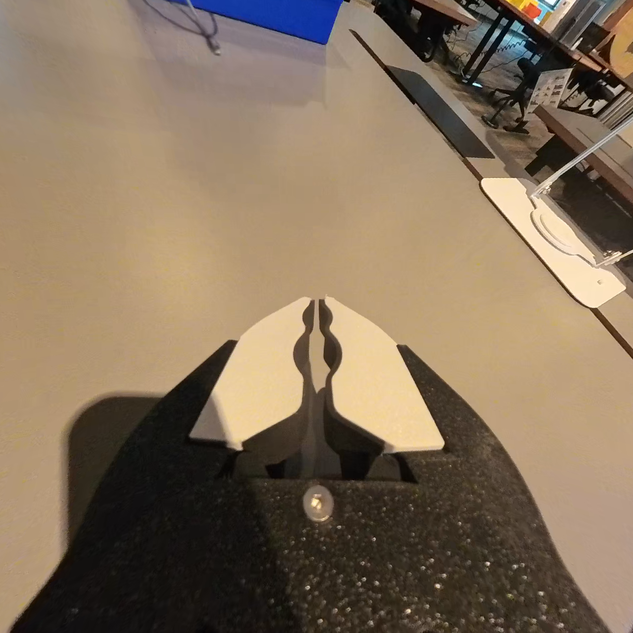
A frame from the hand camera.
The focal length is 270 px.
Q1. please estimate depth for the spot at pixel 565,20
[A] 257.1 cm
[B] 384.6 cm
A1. A

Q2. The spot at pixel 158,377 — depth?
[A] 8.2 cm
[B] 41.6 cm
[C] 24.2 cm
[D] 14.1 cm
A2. D

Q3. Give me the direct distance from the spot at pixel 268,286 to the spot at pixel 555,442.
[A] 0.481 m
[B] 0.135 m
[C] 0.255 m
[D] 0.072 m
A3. C

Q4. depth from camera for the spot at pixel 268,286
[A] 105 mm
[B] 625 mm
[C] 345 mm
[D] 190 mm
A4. D

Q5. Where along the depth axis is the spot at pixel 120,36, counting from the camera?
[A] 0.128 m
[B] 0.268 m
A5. B

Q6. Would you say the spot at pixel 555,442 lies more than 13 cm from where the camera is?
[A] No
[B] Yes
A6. B

